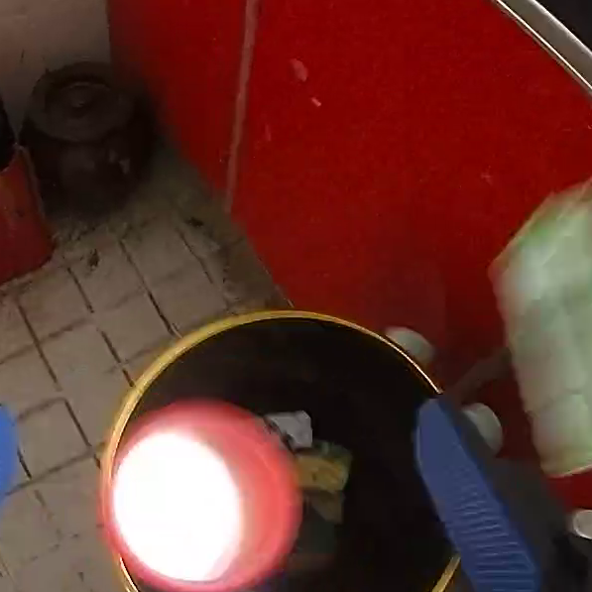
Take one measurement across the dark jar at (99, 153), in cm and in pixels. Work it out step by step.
Physical span ~ 24.0 cm
Edge pixels: (62, 66), (120, 203)
Span in pixels = sqrt((120 - 62)**2 + (203 - 66)**2) = 149 px
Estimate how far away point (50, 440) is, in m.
0.84
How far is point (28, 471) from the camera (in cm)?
81.2
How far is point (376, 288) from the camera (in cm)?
59.5
